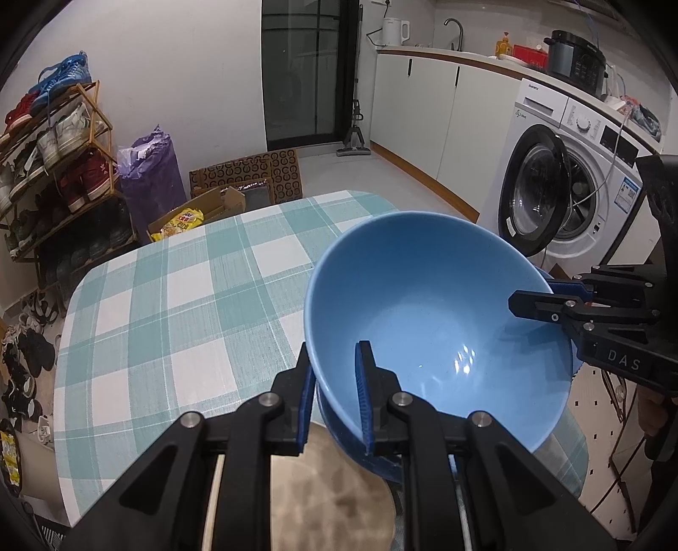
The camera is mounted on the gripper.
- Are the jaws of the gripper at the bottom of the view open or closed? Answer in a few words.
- They are open.
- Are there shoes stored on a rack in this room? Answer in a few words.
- Yes, there are.
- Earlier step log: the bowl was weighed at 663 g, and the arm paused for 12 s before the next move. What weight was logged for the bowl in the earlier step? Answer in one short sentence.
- The bowl was logged at 663 g.
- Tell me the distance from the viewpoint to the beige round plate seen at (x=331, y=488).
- 0.174 m
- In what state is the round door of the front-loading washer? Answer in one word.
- Open
